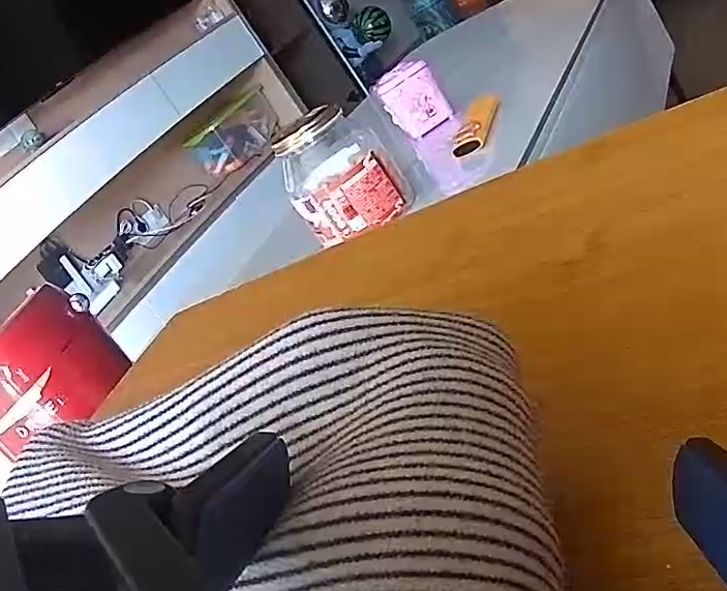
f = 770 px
the spot at pixel (71, 324) depth - 1024 millimetres
the spot at pixel (376, 465) depth - 130 millimetres
the spot at pixel (350, 212) depth - 781 millimetres
the spot at pixel (206, 509) depth - 105 millimetres
the spot at pixel (99, 157) depth - 2297 millimetres
the spot at pixel (148, 229) depth - 2578 millimetres
sensor-to-spot at pixel (675, 378) distance - 193 millimetres
3D dist the spot at pixel (376, 465) to the spot at pixel (148, 229) - 2571 millimetres
